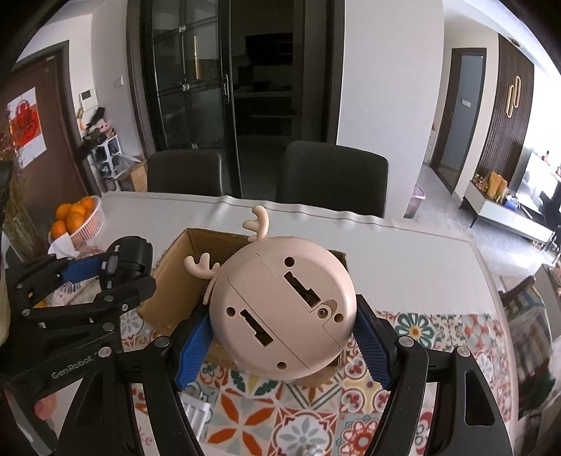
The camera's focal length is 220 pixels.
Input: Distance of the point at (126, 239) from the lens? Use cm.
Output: Approx. 14.0 cm.
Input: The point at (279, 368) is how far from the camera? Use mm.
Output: Approx. 86 mm.
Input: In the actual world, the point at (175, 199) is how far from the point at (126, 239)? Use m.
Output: Approx. 0.565 m.
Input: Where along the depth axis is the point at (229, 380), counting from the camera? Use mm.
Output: Approx. 278 mm.
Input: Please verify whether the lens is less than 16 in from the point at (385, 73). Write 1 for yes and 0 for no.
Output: 0
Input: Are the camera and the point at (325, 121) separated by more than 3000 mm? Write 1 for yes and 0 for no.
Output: 0
